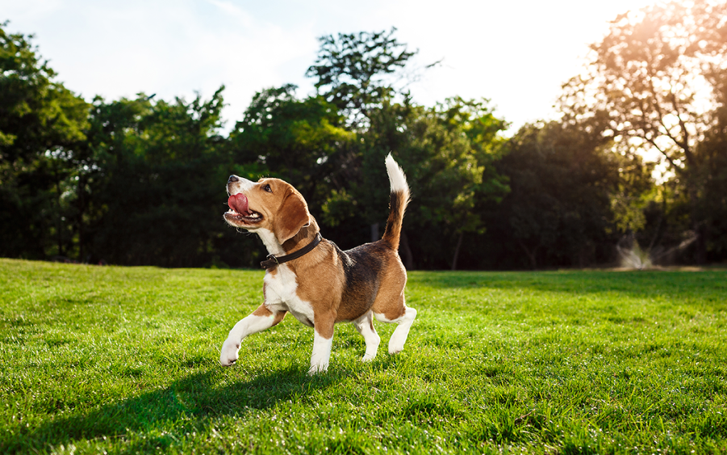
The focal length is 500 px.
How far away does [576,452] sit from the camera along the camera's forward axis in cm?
282

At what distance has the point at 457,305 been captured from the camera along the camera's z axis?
29.4ft

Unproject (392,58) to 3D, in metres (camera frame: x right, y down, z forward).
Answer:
(2.01, -11.64, 34.92)

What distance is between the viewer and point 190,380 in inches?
157

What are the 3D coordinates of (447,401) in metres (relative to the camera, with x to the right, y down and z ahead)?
(0.59, 1.22, 3.51)

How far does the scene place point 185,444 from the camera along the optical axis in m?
2.68

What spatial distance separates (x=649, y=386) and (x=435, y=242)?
104 feet

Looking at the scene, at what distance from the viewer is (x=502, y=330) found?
21.1 feet

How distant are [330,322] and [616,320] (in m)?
5.31

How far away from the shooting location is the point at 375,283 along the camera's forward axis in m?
4.82

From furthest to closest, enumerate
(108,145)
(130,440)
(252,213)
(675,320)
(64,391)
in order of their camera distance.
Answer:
(108,145), (675,320), (252,213), (64,391), (130,440)

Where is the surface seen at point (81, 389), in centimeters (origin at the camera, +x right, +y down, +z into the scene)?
(-203, 117, 358)

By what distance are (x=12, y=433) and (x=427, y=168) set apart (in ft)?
82.6

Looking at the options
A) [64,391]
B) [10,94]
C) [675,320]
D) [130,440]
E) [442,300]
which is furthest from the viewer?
[10,94]

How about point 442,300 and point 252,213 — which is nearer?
point 252,213

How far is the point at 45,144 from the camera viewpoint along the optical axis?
36.8 metres

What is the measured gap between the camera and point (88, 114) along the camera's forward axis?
3935 cm

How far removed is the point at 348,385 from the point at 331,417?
0.66 m

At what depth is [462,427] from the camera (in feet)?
10.0

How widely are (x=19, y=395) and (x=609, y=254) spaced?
40.4 meters

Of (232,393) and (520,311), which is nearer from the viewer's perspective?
(232,393)

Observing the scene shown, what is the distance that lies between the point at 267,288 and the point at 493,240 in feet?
115

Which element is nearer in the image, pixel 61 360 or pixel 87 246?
pixel 61 360
